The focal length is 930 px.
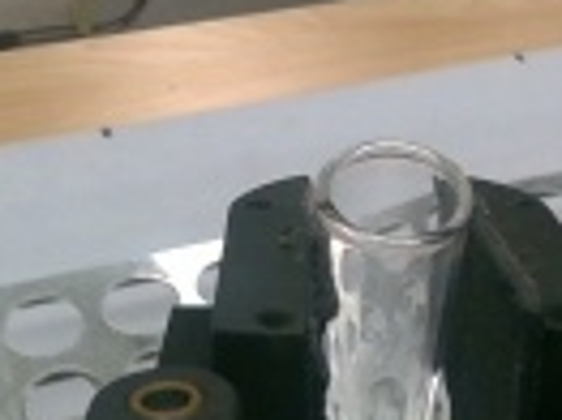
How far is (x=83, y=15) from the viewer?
1664 millimetres

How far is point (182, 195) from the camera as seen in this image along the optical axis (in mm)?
367

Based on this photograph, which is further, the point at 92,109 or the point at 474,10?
the point at 474,10

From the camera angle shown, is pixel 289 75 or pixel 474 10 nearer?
pixel 289 75

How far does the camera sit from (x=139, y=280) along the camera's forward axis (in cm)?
23.3

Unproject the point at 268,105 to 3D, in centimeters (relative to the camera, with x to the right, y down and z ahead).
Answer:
(-0.6, -4.6, 41.2)

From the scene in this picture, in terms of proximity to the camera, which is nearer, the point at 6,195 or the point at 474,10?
the point at 6,195

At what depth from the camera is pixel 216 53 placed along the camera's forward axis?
1.561 ft

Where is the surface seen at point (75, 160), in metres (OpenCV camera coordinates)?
(-0.083, -0.020, 0.378)

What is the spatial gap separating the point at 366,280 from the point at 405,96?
33.3 cm

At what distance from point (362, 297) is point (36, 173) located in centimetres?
29.4

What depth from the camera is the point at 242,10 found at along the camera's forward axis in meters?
1.748

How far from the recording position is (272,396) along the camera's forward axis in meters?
0.082

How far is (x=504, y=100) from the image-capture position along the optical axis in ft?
1.387

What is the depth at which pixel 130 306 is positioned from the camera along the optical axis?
0.235 metres

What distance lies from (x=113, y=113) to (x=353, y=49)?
0.428ft

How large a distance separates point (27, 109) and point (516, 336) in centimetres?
38.3

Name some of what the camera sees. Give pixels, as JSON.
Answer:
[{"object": "upright glass tube", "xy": [383, 375]}]
